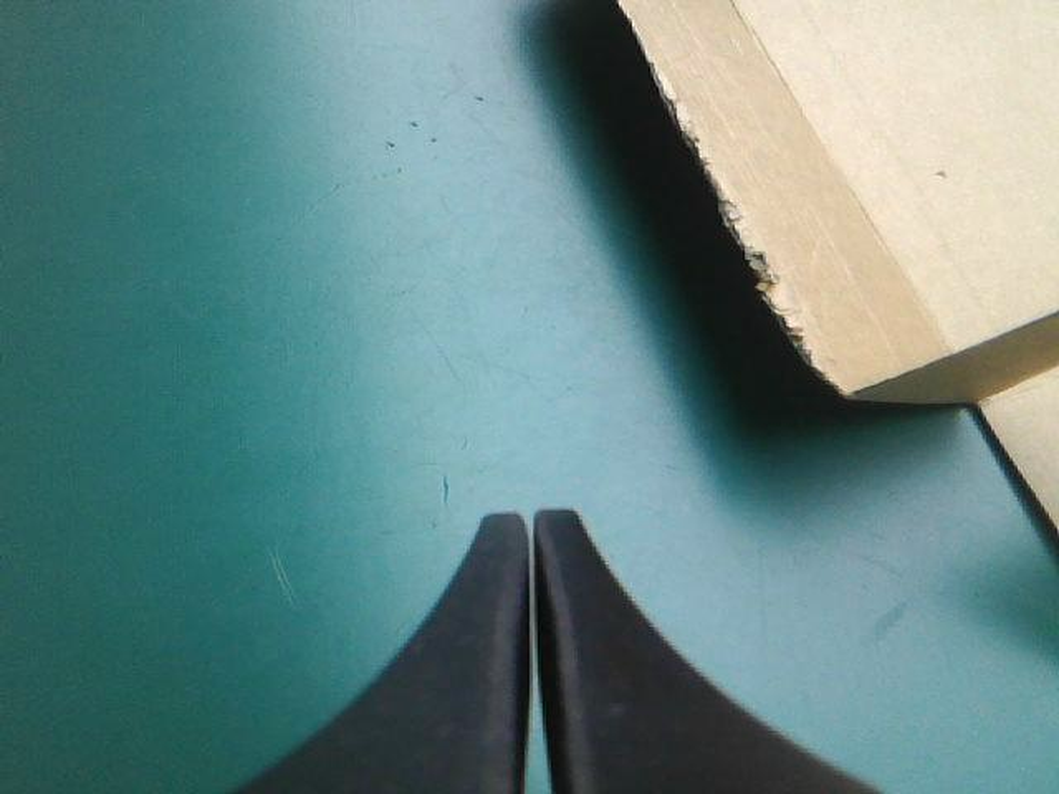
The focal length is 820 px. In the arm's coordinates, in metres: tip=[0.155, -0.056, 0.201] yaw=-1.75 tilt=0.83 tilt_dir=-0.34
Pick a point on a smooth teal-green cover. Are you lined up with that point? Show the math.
Smooth teal-green cover: pixel (366, 277)
Spot straight below the gripper: (453, 663)
Error right in the image ≈ -0.033 m
Error up in the image ≈ 0.130 m
Image right, in the arm's axes = (cos(yaw), sin(yaw)) = (cos(-1.75), sin(-1.75)) = (-0.178, -0.984)
Image up, in the arm's axes = (-sin(yaw), cos(yaw)) = (0.984, -0.178)
Move = error right · image right + error up · image up = -0.033 · (-0.178, -0.984) + 0.130 · (0.984, -0.178) = (0.134, 0.009) m
Goal = tip + move = (0.155, -0.056) + (0.134, 0.009) = (0.289, -0.047) m
Distance to move = √(0.134² + 0.009²) = 0.134 m
Lined up (within 0.02 m)? 0.134 ≥ 0.02, so no
